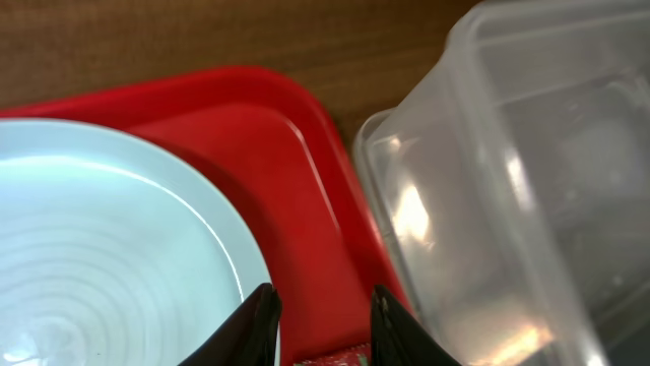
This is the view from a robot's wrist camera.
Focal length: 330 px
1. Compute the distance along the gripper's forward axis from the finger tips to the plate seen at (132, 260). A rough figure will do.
around 4 cm
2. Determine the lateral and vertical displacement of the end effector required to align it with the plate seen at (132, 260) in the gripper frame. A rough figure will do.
8 cm left, then 2 cm down
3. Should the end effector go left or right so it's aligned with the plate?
left
